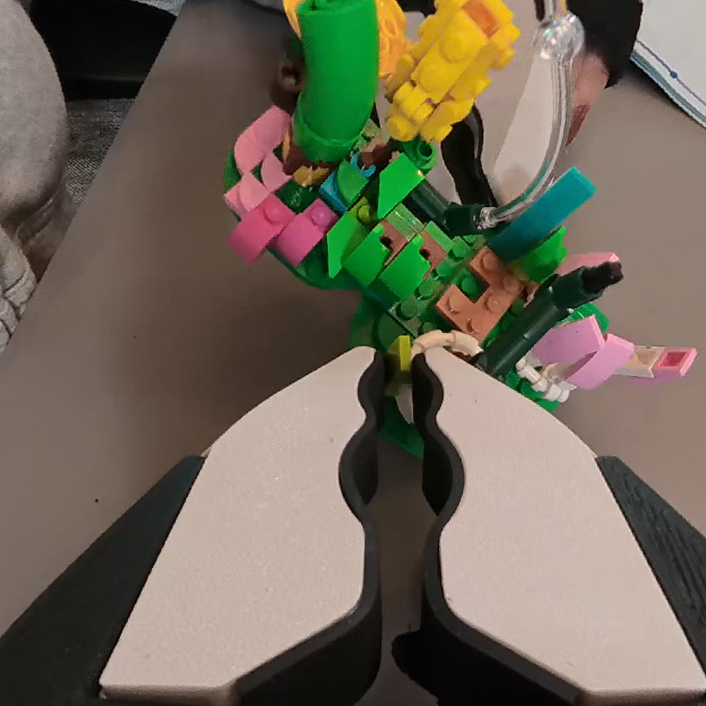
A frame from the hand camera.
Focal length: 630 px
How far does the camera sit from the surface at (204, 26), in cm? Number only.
32.9
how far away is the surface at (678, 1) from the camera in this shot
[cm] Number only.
28.3
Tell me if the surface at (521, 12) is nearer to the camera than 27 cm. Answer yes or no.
yes
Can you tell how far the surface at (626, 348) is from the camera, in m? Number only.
0.143
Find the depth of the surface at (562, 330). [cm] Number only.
14.2
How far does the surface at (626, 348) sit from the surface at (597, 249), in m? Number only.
0.085
